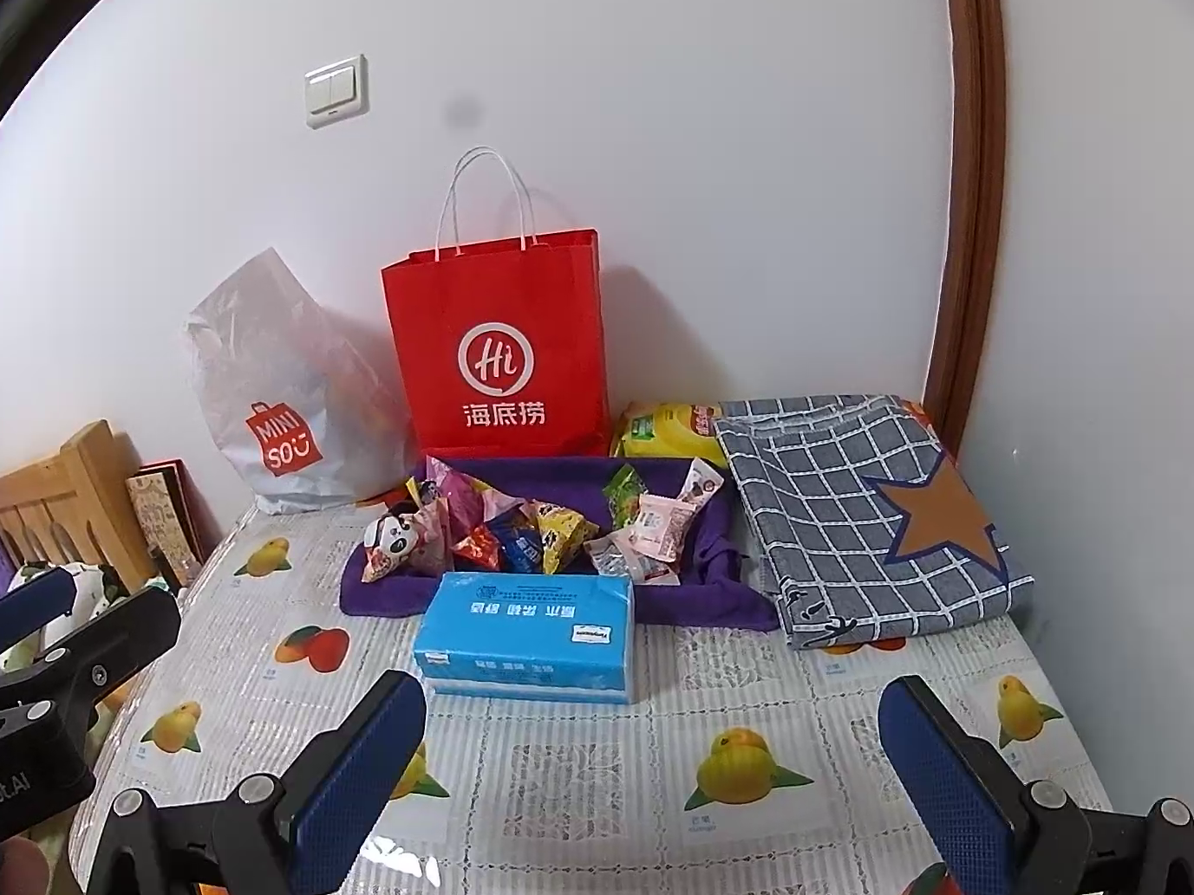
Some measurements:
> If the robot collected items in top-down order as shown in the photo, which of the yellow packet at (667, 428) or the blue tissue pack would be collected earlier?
The yellow packet
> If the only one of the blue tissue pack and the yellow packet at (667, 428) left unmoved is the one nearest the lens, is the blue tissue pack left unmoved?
Yes
